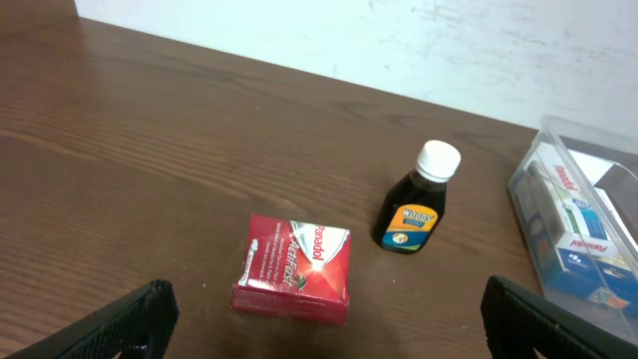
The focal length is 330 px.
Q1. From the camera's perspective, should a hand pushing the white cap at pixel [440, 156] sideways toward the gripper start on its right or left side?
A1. right

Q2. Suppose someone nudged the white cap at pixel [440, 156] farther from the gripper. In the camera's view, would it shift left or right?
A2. right

